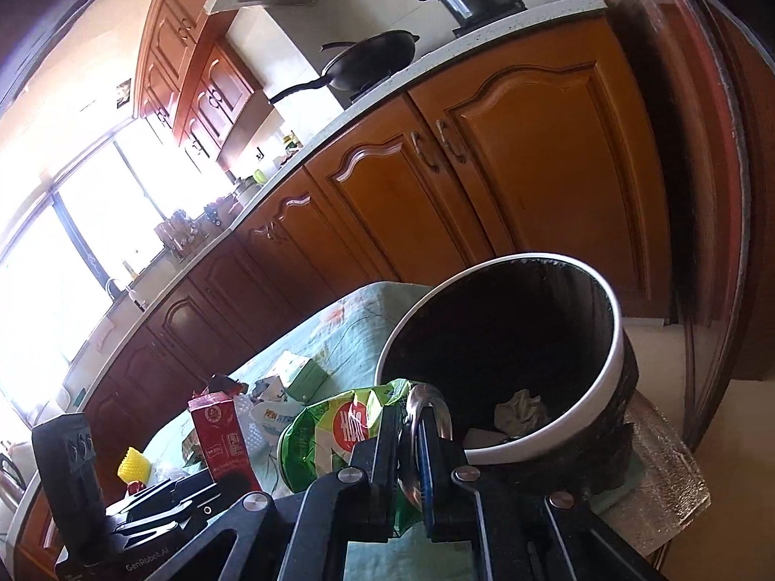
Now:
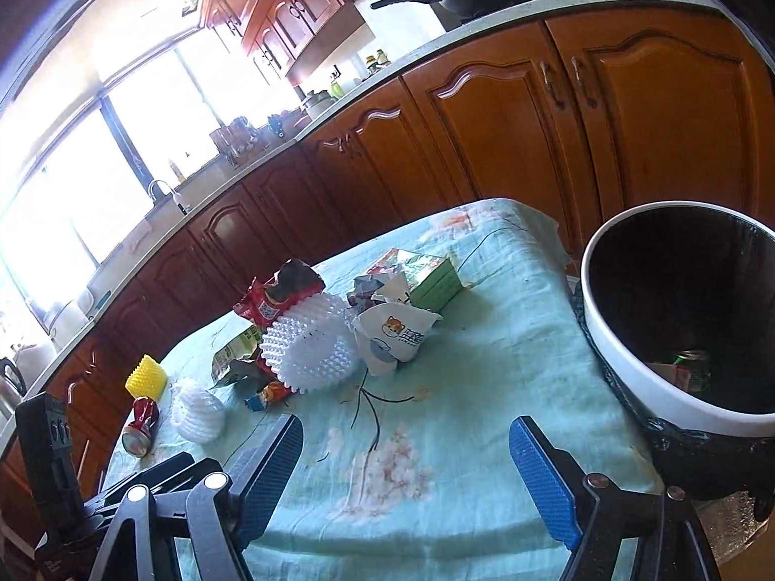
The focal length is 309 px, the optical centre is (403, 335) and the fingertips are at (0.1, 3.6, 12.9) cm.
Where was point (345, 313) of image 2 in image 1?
[250, 408]
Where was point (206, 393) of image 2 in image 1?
[181, 471]
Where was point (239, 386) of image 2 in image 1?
[203, 463]
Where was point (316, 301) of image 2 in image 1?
[235, 401]
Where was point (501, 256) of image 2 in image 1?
[352, 346]
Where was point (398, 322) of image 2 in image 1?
[272, 412]
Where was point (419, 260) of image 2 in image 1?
[297, 361]
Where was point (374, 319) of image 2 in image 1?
[259, 412]
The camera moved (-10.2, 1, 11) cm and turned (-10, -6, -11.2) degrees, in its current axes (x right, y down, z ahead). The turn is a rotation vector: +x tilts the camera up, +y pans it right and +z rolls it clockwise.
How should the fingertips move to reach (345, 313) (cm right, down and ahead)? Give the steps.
Same point in image 1: (250, 408)
Lens distortion: too large to triangulate
Estimated depth ≈ 21.8 cm
Right of the camera = (x - centre x) × depth / focal length = (345 - 403) × 21.8 / 309 = -4.1 cm
Down from the camera = (y - centre y) × depth / focal length = (313 - 335) × 21.8 / 309 = -1.6 cm
Offset = (right, down, depth) - fingertips = (-4.1, -1.6, 21.8) - (0.1, 3.6, 12.9) = (-4.2, -5.2, 8.9) cm
If I closed now, would that point be between the fingertips? no
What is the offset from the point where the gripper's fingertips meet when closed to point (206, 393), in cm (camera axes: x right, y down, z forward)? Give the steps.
Same point in image 1: (181, 471)
Lens distortion: too large to triangulate
Estimated depth ≈ 27.4 cm
Right of the camera ≈ -20.9 cm
Down from the camera ≈ 6.2 cm
Offset = (right, down, depth) - fingertips = (-20.9, 6.2, 27.4) - (0.1, 3.6, 12.9) = (-21.0, 2.6, 14.5) cm
If I closed now, would that point be between the fingertips? no
